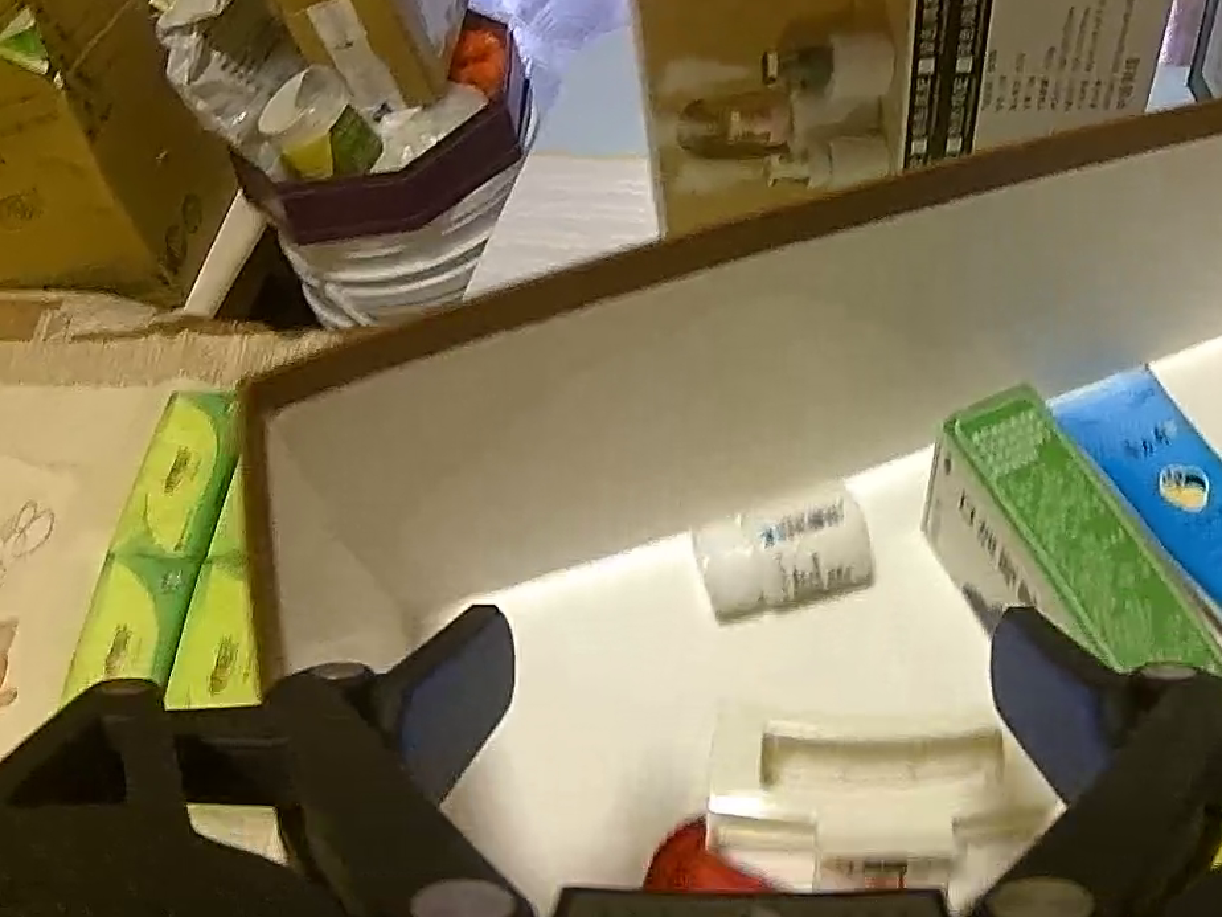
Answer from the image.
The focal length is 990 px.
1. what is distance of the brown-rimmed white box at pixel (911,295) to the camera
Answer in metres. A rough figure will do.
0.26 m
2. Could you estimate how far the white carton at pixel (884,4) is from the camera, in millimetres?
295 mm
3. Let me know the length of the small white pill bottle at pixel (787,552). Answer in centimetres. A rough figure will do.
5 cm
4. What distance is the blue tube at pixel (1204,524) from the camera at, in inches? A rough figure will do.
11 in
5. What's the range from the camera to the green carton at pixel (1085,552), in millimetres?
231 mm
